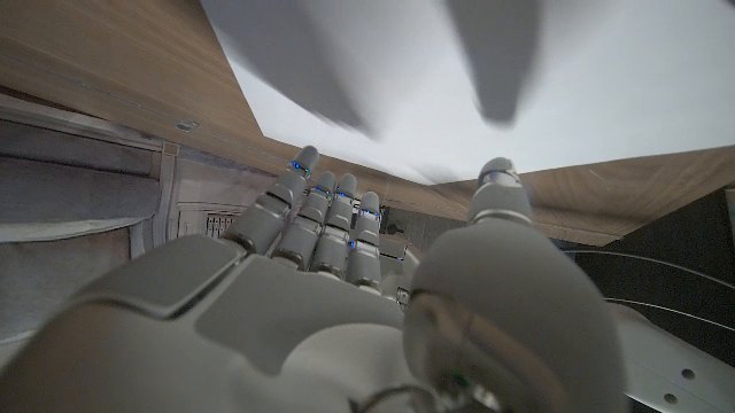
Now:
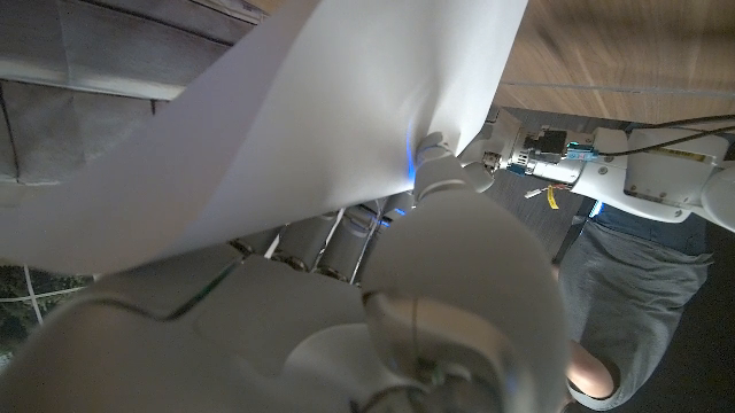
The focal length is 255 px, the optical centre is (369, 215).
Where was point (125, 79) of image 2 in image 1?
out of view
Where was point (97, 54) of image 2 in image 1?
out of view
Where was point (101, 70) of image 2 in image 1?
out of view
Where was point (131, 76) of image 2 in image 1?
out of view
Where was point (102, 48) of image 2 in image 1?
out of view
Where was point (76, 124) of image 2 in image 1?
out of view
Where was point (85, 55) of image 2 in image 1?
out of view
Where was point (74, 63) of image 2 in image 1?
out of view
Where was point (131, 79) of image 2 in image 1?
out of view
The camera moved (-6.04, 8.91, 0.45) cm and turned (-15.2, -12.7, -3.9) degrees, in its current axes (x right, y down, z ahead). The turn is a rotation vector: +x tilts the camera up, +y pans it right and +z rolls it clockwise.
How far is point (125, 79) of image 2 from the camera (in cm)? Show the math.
Same point in image 1: out of view, so can't triangulate
Estimated depth: about 44.8 cm
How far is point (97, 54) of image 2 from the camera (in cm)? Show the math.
Same point in image 1: out of view, so can't triangulate
Estimated depth: about 42.1 cm
